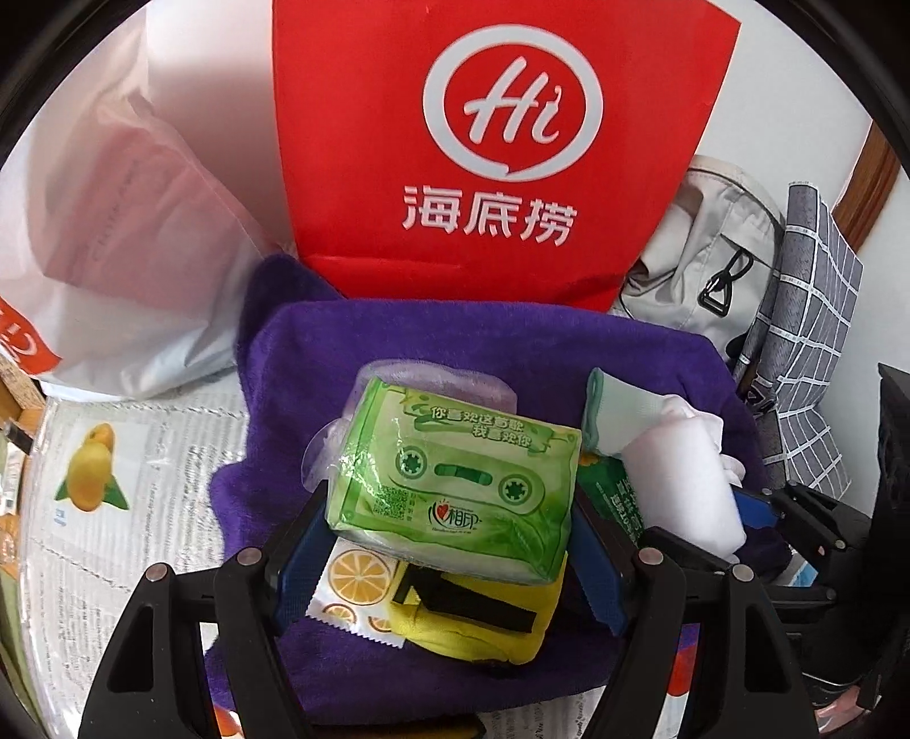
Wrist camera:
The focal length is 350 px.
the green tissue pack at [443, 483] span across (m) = 0.051
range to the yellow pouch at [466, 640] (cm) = 11.3
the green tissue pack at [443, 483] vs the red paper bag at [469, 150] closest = green tissue pack
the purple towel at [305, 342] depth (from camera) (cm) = 18.1
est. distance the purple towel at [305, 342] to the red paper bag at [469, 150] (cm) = 13.3
